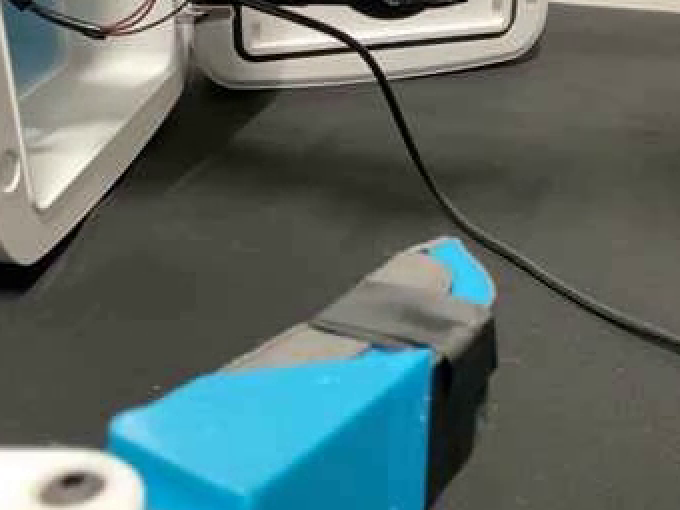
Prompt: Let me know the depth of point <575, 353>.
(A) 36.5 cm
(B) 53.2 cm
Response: A

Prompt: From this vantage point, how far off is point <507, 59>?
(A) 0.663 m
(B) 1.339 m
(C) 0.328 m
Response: A

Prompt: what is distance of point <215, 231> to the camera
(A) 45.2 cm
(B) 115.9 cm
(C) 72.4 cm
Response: A

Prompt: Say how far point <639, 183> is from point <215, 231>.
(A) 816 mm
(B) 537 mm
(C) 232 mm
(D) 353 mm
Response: C

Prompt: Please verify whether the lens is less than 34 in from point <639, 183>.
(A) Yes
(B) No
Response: A

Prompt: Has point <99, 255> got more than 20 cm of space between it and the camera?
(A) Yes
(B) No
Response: A

